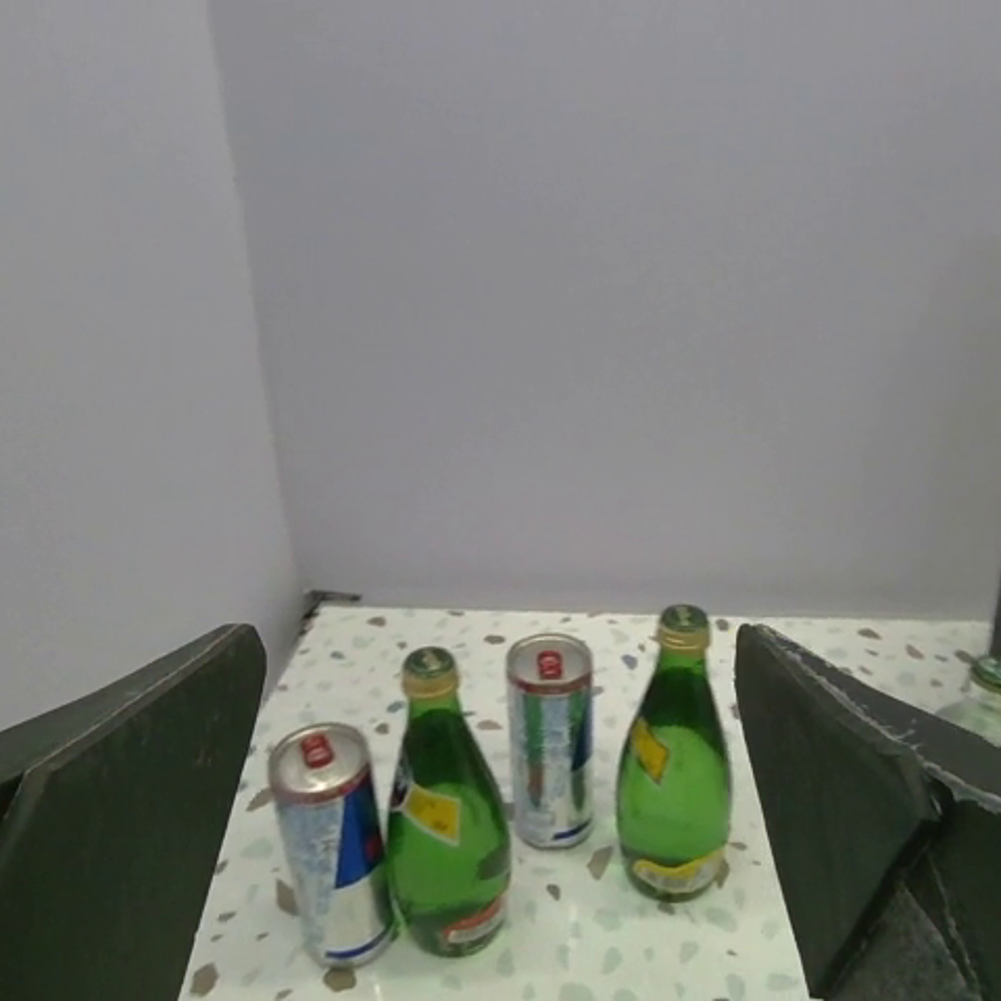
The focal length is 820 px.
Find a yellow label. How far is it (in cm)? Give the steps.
Pixel: (649, 751)
Edge pixels: (631, 729), (664, 770)
Apparent span = √((664 − 631)² + (770 − 729)²) = 53 px
Real span ≈ 2.8 cm
Distance = focal length × real span / apparent span = 820 × 2.8 / 53 = 43.3 cm
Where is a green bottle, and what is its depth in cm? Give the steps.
Pixel: (674, 787)
Edge pixels: (624, 752), (726, 752)
Apparent span = 726 − 624 = 102 px
Real span ≈ 5.7 cm
Distance = focal length × real span / apparent span = 820 × 5.7 / 102 = 45.8 cm
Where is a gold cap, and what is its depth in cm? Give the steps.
Pixel: (428, 668)
Edge pixels: (403, 672), (455, 672)
Apparent span = 455 − 403 = 52 px
Real span ≈ 2.5 cm
Distance = focal length × real span / apparent span = 820 × 2.5 / 52 = 39.4 cm
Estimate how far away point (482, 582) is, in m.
0.804
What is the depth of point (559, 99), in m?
0.619
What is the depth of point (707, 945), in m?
0.458
